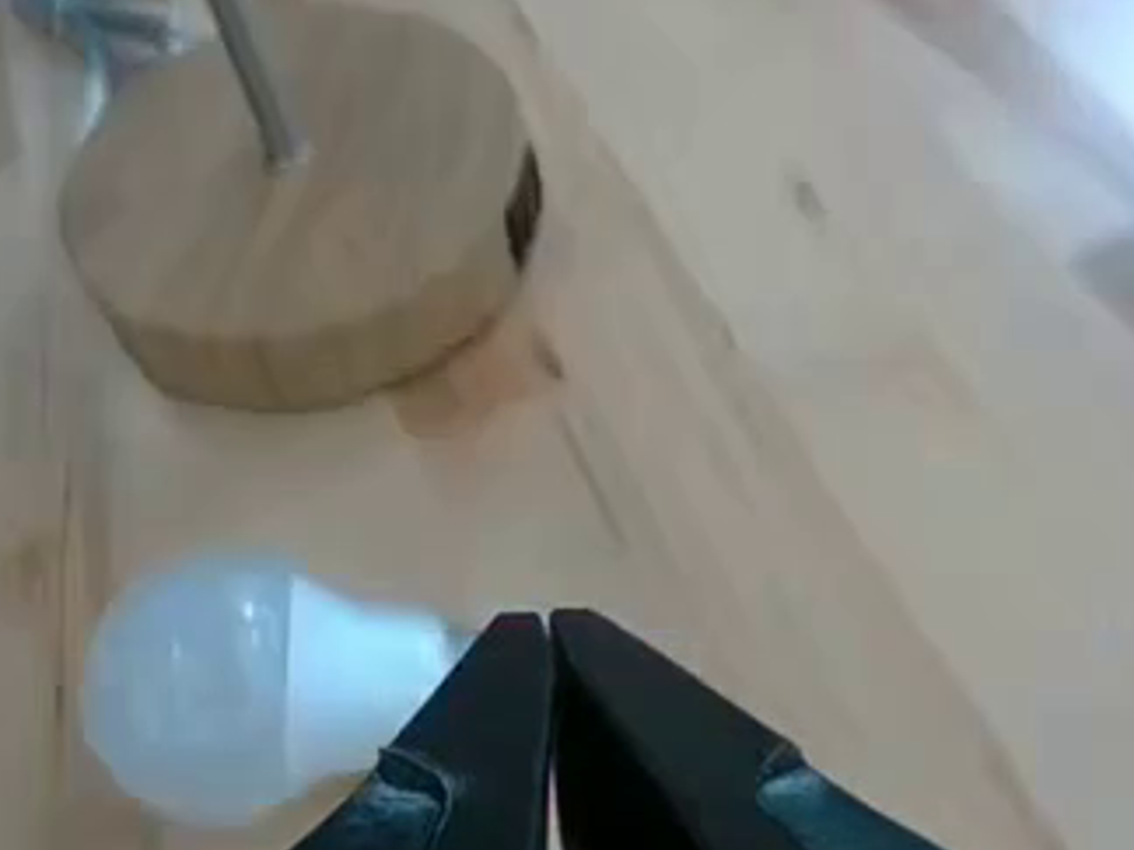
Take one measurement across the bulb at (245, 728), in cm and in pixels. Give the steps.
True span: about 5.4 cm
Edge pixels: (211, 826), (300, 576)
Apparent span = sqrt((300 - 211)^2 + (826 - 576)^2) = 265 px
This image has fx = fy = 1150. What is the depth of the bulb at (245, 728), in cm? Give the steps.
Depth = focal length * true span / apparent span = 1150 * 5.4 / 265 = 23.4 cm
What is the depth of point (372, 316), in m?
0.299
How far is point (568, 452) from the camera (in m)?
0.304
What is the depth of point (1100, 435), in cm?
28.2
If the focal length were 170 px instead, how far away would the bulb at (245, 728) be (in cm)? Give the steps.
Depth = focal length * true span / apparent span = 170 * 5.4 / 265 = 3.5 cm
